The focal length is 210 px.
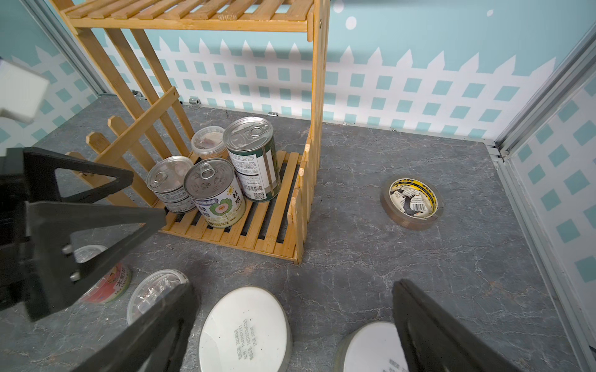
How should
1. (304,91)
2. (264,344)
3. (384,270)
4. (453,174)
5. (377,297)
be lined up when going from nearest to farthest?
1. (264,344)
2. (377,297)
3. (384,270)
4. (453,174)
5. (304,91)

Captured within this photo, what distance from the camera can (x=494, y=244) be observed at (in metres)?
0.342

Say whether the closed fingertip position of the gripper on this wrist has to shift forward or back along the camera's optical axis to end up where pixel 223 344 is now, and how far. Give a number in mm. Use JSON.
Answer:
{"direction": "forward", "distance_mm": 103}

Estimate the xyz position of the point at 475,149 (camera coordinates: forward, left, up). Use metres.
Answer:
(0.472, -0.414, 0.065)

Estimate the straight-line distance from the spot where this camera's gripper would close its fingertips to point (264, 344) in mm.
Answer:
141

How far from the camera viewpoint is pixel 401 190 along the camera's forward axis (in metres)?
0.398

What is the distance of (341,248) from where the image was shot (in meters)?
0.350

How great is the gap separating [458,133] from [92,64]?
1.098 m

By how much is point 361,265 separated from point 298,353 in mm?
145

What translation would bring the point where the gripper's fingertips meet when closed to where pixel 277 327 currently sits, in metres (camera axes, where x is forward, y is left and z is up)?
(0.108, 0.016, -0.083)

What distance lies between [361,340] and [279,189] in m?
0.256

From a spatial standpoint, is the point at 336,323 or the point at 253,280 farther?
the point at 253,280

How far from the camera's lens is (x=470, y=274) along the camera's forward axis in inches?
12.45

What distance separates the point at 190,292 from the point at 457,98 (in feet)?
1.997

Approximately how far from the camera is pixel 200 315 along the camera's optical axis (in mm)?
299

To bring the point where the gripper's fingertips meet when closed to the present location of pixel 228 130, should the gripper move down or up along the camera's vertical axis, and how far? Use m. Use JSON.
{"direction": "up", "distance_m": 0.123}

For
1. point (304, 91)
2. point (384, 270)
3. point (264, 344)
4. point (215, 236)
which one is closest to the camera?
point (264, 344)

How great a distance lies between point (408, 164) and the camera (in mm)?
453

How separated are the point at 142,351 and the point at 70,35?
92.2 centimetres

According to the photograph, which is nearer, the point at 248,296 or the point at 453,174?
the point at 248,296

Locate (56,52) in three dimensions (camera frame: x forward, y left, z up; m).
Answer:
(0.609, 0.694, 0.350)

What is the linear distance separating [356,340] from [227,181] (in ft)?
0.799

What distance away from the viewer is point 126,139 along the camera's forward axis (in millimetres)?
326

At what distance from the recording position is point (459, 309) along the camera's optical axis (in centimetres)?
29.0

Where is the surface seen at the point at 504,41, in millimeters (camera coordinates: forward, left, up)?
(386, -393, 241)

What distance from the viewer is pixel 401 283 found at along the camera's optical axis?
0.093m

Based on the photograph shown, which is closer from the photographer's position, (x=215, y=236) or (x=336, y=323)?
(x=336, y=323)
